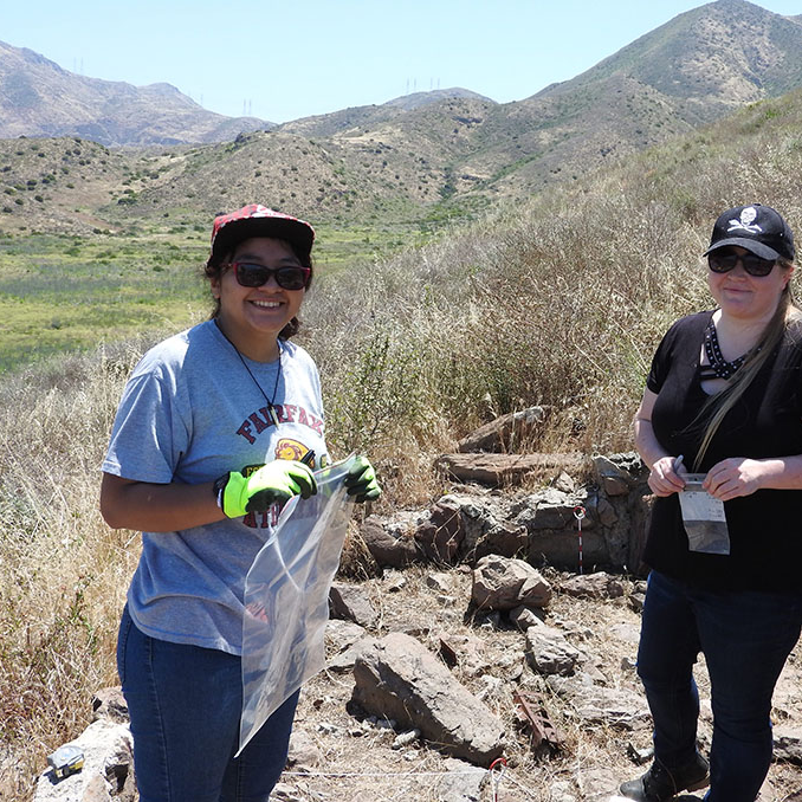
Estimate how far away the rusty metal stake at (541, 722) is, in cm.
318.6
